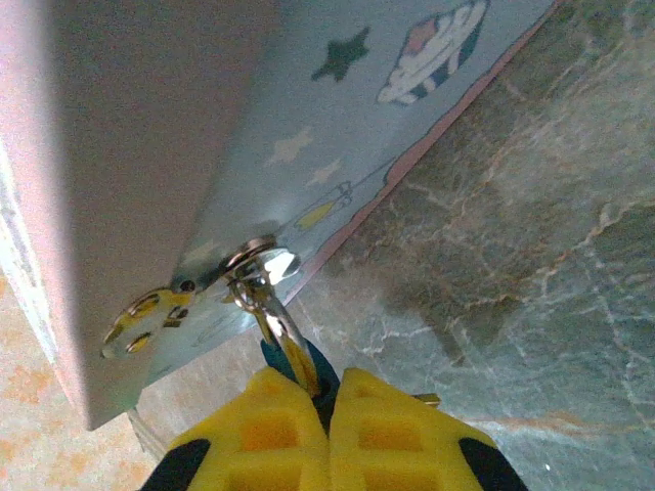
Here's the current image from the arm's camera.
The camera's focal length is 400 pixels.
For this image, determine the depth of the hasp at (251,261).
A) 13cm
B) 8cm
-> B
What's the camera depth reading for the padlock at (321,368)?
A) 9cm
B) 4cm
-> A
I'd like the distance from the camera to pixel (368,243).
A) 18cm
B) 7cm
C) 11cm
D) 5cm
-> C
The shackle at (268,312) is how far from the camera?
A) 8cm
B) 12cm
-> A
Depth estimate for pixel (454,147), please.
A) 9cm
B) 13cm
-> A
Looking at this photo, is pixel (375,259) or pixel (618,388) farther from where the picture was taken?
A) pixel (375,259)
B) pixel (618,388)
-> A
